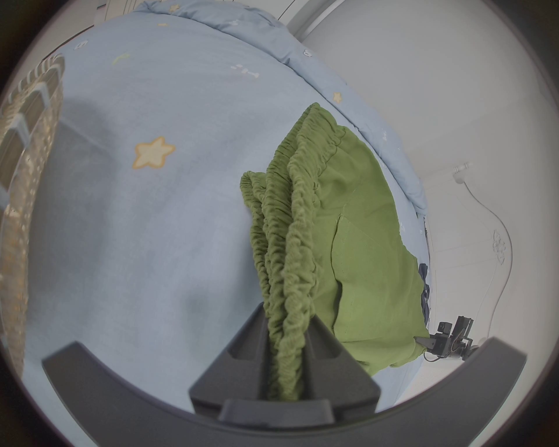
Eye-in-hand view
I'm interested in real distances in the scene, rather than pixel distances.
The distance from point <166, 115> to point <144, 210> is 4 in.
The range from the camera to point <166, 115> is 4 in.
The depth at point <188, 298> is 3 in.
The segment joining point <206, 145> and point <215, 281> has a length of 4 in.
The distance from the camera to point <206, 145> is 5 in.
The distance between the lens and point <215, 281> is 4 in.
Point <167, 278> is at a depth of 3 in.
